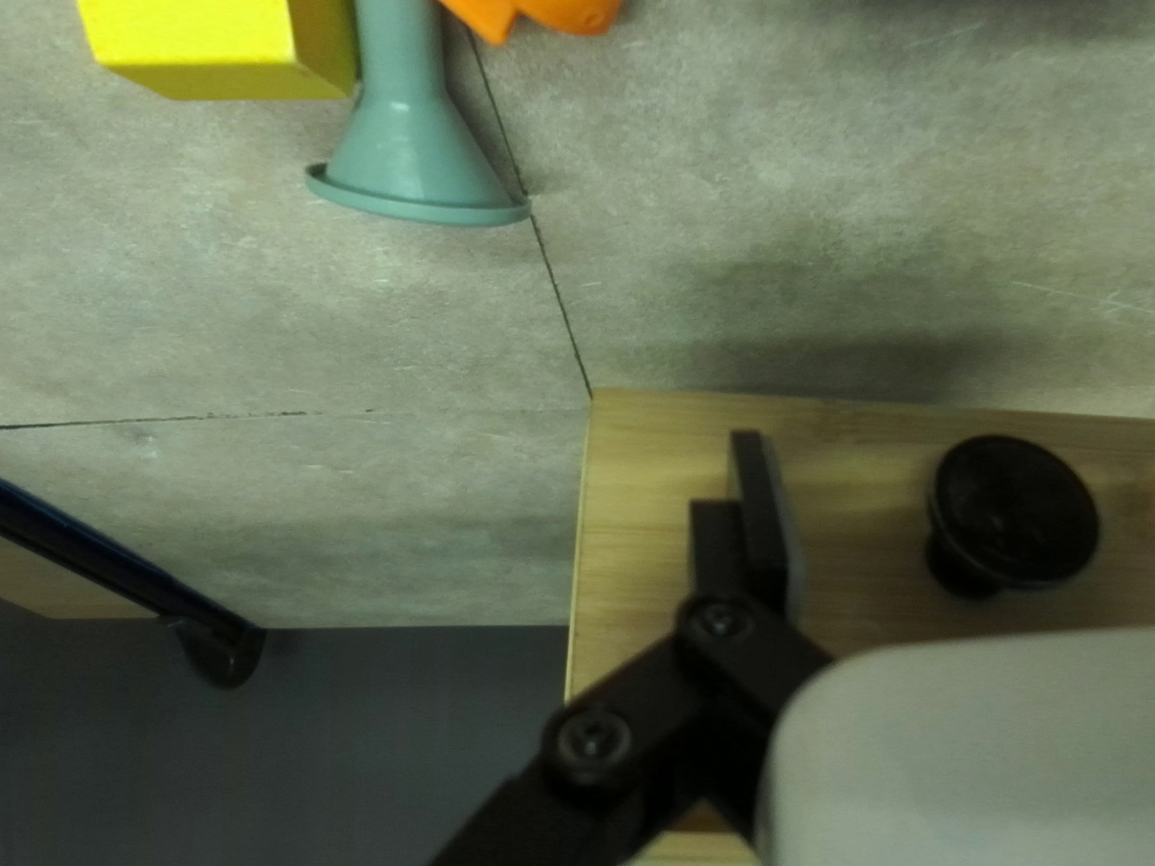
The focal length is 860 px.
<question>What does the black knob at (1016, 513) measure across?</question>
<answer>3.1 cm</answer>
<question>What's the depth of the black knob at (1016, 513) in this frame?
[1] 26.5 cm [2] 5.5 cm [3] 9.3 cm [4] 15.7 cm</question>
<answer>4</answer>
